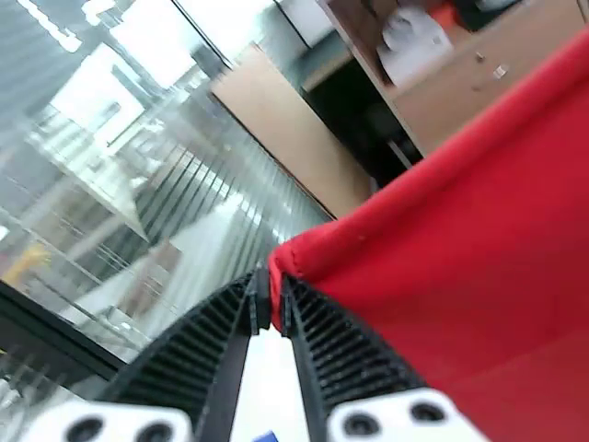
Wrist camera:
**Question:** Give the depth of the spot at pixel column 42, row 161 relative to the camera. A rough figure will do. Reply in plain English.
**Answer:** It's 90cm away.

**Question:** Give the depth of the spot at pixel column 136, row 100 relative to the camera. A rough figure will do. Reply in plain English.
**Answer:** It's 130cm away.

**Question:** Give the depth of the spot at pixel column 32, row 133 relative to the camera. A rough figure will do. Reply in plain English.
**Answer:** It's 91cm away.

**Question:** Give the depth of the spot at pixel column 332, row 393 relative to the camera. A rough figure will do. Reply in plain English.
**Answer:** It's 8cm away.

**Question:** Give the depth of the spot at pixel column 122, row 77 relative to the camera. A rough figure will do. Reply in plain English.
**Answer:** It's 129cm away.

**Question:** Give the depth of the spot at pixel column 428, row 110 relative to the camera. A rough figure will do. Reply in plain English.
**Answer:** It's 175cm away.

